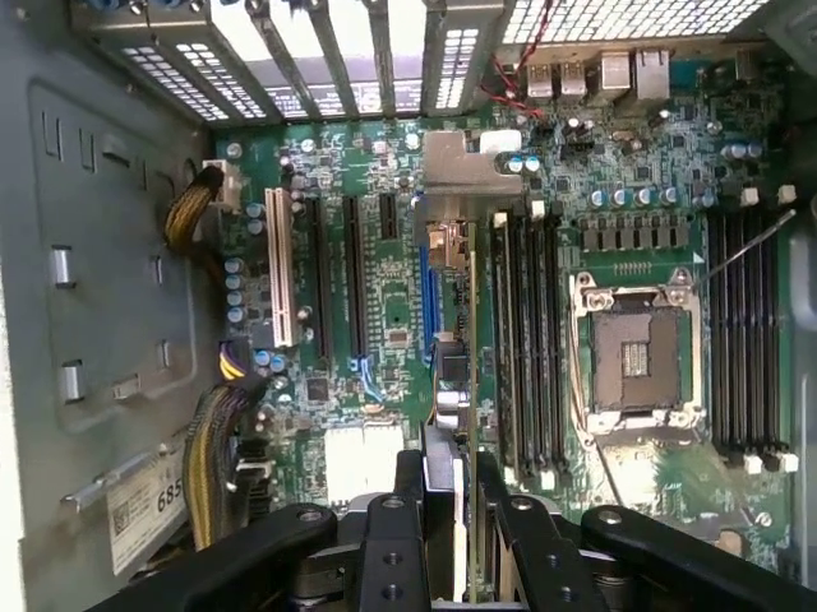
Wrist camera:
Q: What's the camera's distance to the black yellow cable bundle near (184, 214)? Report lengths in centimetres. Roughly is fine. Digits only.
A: 21
